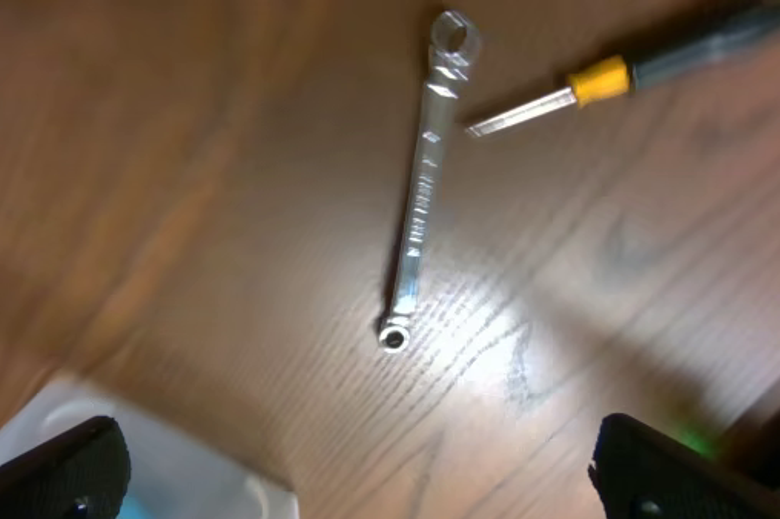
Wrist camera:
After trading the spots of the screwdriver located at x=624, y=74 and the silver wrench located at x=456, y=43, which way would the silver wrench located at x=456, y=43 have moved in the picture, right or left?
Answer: right
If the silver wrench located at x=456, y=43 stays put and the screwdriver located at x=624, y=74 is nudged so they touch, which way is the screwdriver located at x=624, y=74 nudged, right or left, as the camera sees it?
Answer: left
